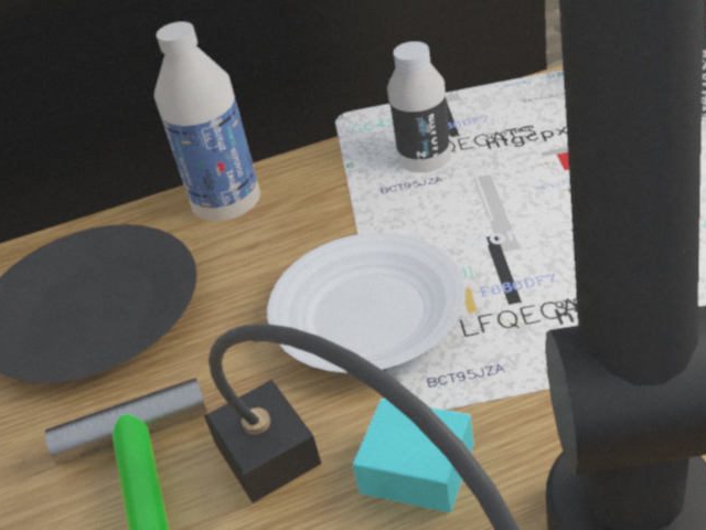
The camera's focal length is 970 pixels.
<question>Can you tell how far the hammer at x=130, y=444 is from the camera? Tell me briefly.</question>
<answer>I'd estimate 671mm.</answer>
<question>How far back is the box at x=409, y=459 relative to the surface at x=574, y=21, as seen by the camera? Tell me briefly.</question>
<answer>It's 215mm farther away.</answer>
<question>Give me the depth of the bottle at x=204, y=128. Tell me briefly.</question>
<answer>The depth is 821mm.</answer>
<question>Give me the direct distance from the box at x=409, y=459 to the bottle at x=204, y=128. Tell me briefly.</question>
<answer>Best guess: 353mm.</answer>
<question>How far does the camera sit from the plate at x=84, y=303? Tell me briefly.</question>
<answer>Roughly 823mm.</answer>
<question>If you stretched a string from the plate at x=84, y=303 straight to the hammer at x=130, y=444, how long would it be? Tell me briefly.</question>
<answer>It's about 191mm.</answer>
